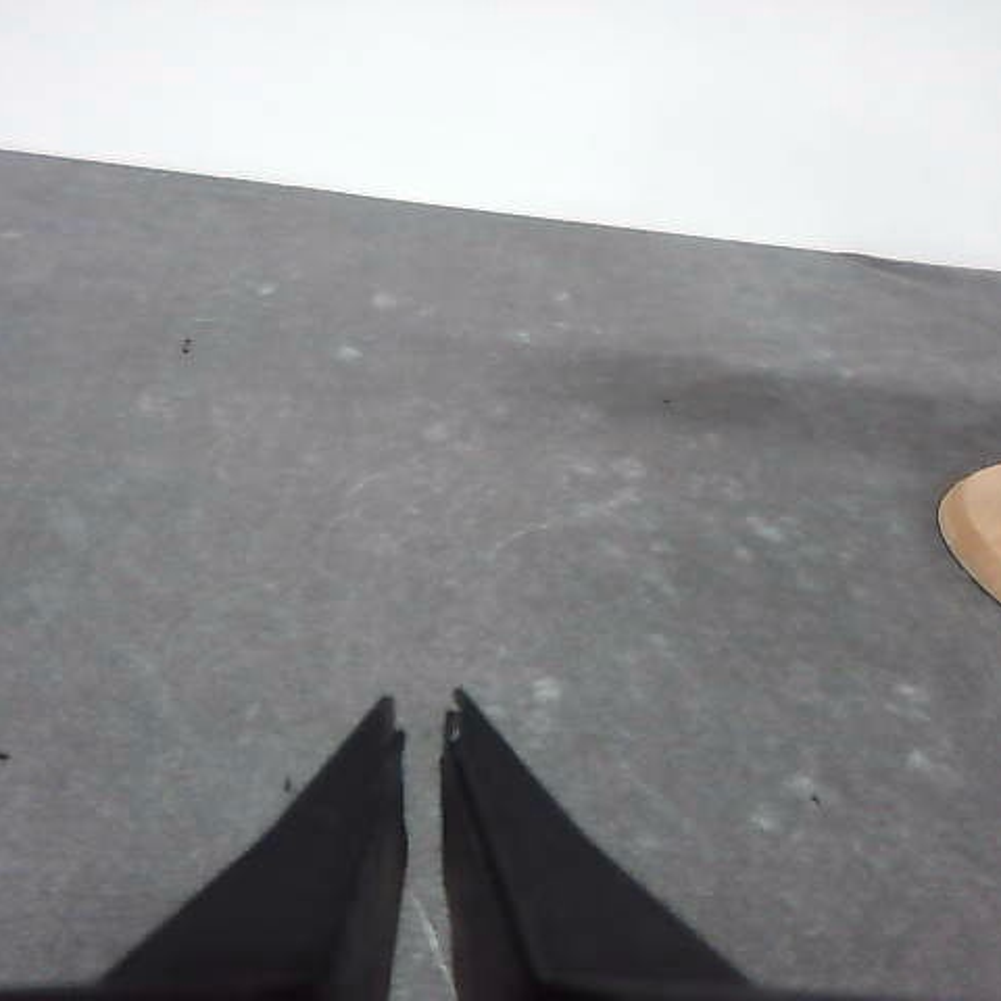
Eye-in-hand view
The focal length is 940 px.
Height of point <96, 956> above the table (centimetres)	0.0
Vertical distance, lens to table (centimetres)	20.3
